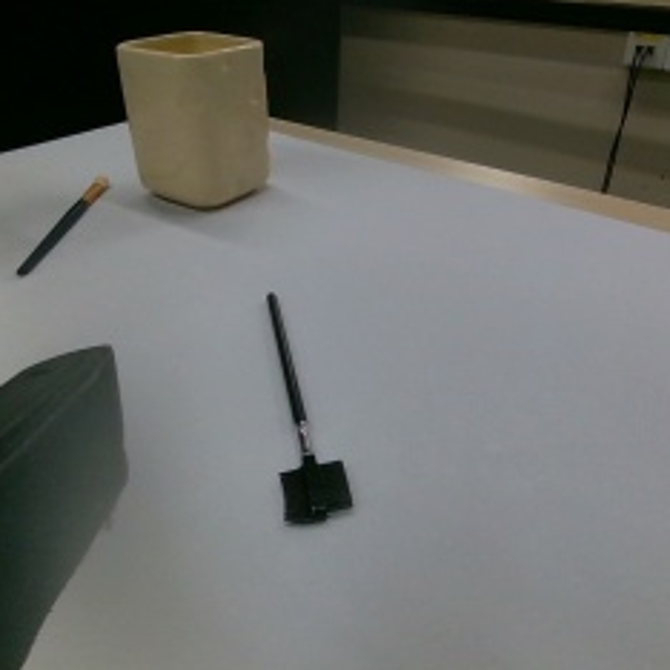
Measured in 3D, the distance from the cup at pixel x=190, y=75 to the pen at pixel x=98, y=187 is 14.3 cm.
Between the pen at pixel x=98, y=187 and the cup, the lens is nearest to the cup.
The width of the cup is 9.9 cm.
